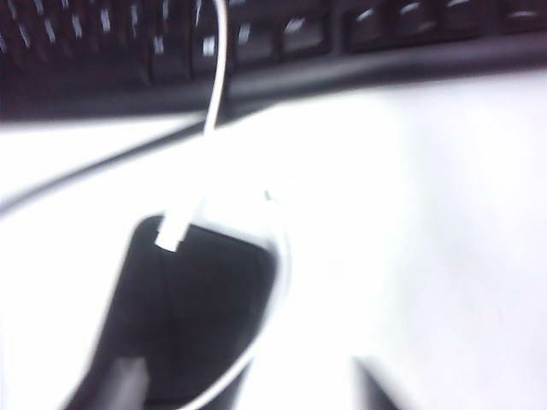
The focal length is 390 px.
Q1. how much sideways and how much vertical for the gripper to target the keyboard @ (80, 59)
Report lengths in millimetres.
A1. Just 110 mm to the left and 44 mm up.

